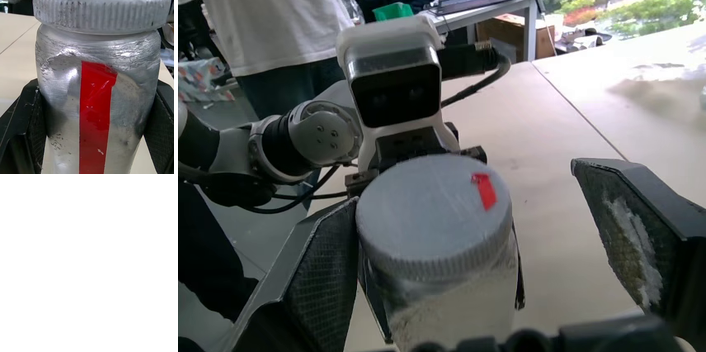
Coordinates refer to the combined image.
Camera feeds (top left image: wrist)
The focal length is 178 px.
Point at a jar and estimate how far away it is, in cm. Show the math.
Location: (97, 107)
Edge pixels: (38, 79), (157, 79)
Size in the image = 157 - 38 = 119 px
Physical size ≈ 4.5 cm
Distance = focal length · physical size / size in the image = 178 · 4.5 / 119 = 6.7 cm
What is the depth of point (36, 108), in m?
0.07
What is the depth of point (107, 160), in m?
0.07
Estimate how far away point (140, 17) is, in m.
0.05
